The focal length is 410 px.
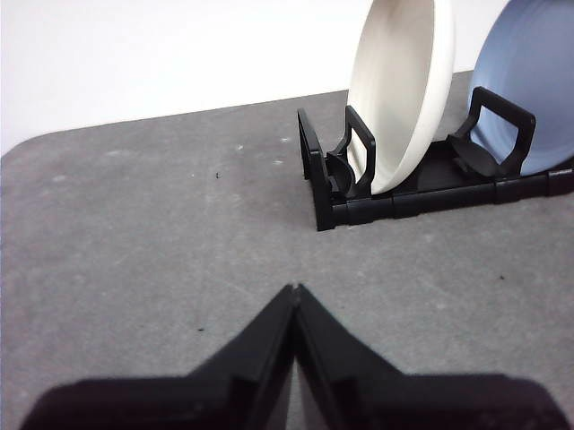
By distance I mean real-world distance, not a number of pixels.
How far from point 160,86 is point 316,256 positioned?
504mm

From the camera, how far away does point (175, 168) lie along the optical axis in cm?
51.8

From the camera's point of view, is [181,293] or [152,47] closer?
[181,293]

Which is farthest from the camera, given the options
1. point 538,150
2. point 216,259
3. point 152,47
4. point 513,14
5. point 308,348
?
point 152,47

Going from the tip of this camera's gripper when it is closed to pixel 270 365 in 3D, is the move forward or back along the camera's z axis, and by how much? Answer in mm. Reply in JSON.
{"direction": "back", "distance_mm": 40}

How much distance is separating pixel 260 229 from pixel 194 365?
0.492ft

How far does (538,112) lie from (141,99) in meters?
0.596

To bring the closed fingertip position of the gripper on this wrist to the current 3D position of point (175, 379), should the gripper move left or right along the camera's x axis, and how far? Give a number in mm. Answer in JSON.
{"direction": "left", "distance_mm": 18}

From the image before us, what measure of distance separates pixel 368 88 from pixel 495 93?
0.136 metres

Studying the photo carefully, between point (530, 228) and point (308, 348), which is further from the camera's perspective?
point (530, 228)

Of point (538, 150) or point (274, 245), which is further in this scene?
point (538, 150)

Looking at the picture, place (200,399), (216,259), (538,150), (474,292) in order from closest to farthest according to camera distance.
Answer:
(200,399) < (474,292) < (216,259) < (538,150)

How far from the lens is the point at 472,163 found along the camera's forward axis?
40.5 cm

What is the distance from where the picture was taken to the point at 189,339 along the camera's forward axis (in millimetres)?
278

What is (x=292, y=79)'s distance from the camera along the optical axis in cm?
71.0

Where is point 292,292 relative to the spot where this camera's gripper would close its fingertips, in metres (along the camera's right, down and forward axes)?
(-0.001, -0.006, 0.002)

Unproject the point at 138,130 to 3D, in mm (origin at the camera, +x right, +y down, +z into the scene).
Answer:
(-251, -138, 661)

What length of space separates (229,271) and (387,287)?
12.7 centimetres

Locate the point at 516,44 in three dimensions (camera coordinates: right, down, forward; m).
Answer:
(0.231, -0.178, 0.425)

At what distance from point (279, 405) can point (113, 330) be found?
23.6 cm

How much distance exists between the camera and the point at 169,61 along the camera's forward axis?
2.227 ft

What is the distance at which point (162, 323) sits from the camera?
29.3cm

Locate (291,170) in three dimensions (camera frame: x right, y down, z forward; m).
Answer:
(-0.002, -0.053, 0.479)

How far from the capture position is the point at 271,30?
0.668 meters

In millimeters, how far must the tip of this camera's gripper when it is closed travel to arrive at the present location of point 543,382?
181

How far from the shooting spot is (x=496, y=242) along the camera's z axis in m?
0.328

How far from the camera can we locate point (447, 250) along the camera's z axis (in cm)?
32.6
